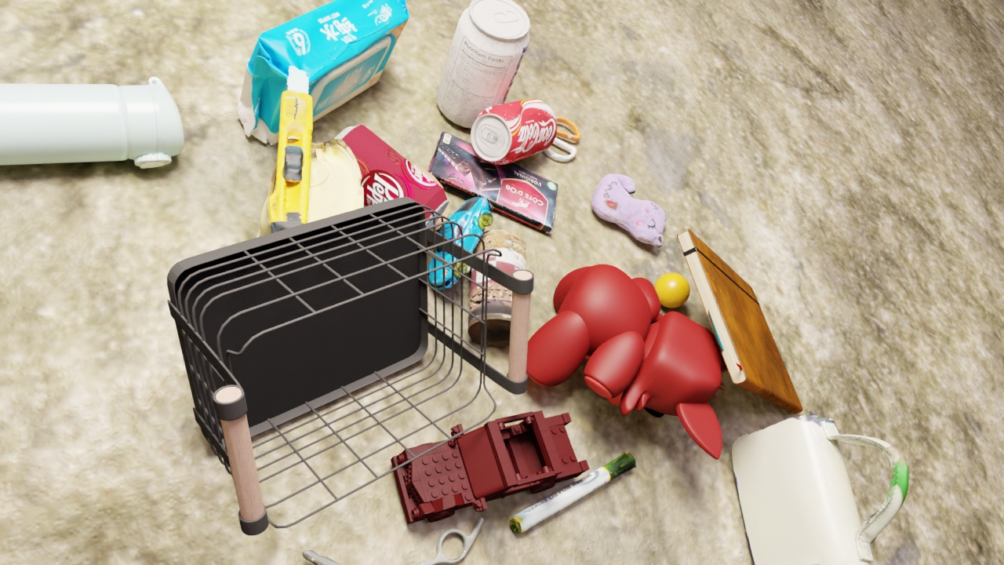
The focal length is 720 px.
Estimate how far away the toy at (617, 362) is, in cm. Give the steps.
Opposite edges: (527, 343), (720, 425)
True size: about 20.4 cm
Apparent size = sqrt((720 - 527)^2 + (425 - 343)^2) = 210 px
Depth = focal length * true size / apparent size = 720 * 20.4 / 210 = 69.9 cm
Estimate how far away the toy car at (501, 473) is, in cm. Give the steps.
Opposite edges: (394, 478), (571, 419)
True size: about 15.9 cm
Apparent size = sqrt((571 - 394)^2 + (478 - 419)^2) = 187 px
Depth = focal length * true size / apparent size = 720 * 15.9 / 187 = 61.2 cm
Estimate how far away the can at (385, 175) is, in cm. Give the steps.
Opposite edges: (335, 137), (441, 215)
True size: about 12.4 cm
Apparent size = sqrt((441 - 335)^2 + (215 - 137)^2) = 132 px
Depth = focal length * true size / apparent size = 720 * 12.4 / 132 = 67.6 cm
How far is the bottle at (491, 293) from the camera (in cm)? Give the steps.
Opposite edges: (507, 231), (480, 344)
True size: about 11.5 cm
Apparent size = sqrt((507 - 480)^2 + (344 - 231)^2) = 116 px
Depth = focal length * true size / apparent size = 720 * 11.5 / 116 = 71.4 cm
